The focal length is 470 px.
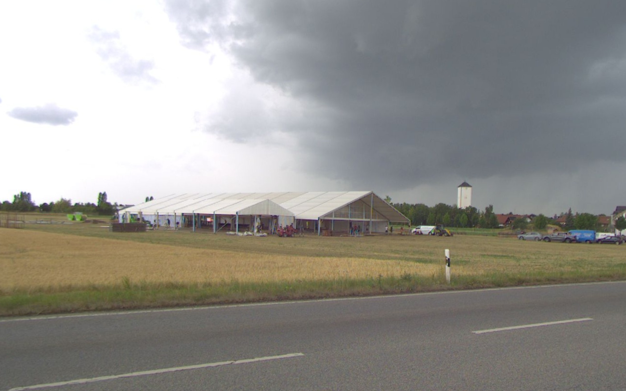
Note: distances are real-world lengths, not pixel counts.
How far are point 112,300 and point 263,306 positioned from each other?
2.79 m

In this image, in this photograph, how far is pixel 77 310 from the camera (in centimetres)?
801

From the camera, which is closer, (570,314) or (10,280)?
(570,314)

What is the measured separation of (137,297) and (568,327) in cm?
755

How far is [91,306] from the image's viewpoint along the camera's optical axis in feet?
27.3

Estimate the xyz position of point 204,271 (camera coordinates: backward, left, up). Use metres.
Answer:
(-14.42, 3.31, -2.24)

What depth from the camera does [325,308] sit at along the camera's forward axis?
8.74 m

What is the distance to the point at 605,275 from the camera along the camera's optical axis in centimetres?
1641

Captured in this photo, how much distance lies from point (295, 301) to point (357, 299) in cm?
133

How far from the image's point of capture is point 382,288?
37.9ft

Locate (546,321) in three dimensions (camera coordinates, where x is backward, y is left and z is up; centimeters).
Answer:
(-769, -386, -200)

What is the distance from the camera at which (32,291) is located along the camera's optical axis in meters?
9.48

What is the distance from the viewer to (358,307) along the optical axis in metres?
8.79

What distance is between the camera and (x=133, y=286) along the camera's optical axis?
32.4ft

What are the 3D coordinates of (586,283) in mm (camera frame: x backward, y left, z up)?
(-13638, -8004, -2482)

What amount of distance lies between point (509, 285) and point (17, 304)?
11529 millimetres

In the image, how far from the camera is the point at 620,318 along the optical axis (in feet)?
26.9

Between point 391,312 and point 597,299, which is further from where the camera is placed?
point 597,299

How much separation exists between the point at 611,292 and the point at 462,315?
20.3 ft

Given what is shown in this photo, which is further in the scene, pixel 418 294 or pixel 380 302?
pixel 418 294

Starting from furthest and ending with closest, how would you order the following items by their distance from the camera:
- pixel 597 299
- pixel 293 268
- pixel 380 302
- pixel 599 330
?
1. pixel 293 268
2. pixel 597 299
3. pixel 380 302
4. pixel 599 330

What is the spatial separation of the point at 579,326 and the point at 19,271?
43.9ft

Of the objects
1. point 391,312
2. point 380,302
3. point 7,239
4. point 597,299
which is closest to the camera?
point 391,312
